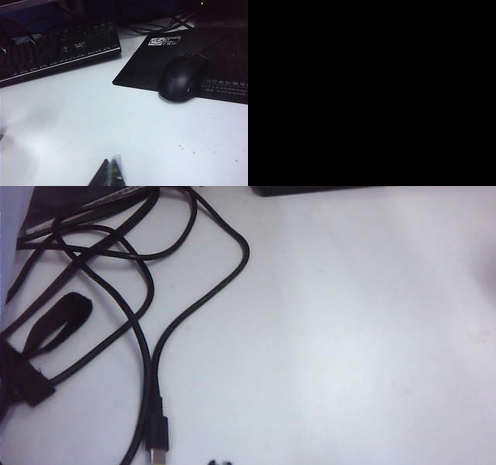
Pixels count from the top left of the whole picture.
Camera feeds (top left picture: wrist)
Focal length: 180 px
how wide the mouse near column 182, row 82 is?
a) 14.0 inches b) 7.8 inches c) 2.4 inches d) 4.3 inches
c) 2.4 inches

